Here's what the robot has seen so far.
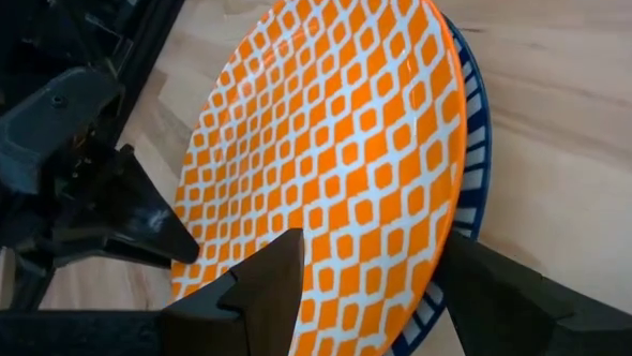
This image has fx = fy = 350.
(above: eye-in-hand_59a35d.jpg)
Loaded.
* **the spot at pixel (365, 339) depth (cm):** 12.3
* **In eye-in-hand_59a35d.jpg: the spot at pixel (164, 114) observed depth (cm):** 41.9
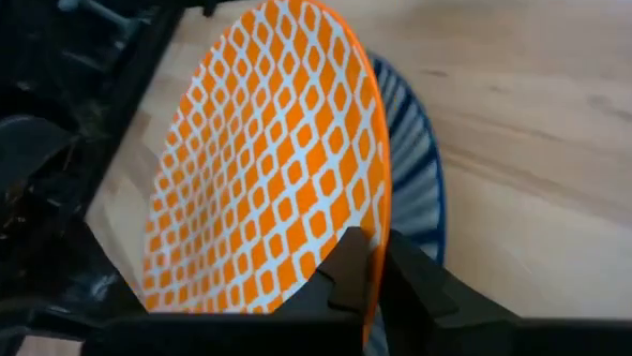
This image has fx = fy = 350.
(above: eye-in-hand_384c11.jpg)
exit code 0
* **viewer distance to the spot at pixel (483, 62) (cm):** 14.6
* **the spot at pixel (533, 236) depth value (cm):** 11.0
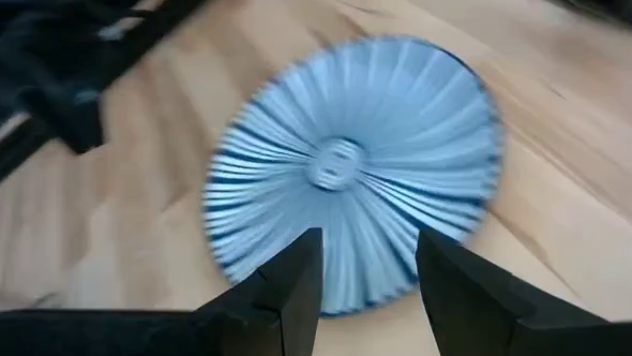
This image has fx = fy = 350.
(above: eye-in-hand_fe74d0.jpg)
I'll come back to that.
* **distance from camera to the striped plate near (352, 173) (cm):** 25.3
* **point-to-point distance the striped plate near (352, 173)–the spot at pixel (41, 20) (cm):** 21.8
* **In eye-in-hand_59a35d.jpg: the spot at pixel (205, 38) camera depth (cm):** 40.5
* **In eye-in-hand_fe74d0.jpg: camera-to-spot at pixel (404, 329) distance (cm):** 19.1
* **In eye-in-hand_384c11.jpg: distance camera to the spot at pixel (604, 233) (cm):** 9.8
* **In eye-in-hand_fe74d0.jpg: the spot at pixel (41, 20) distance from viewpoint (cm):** 21.8
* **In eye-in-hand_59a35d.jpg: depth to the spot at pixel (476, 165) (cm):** 11.1
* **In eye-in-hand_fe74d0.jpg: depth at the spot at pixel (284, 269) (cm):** 7.7
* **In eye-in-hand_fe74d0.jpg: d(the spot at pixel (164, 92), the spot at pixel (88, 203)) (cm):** 16.5
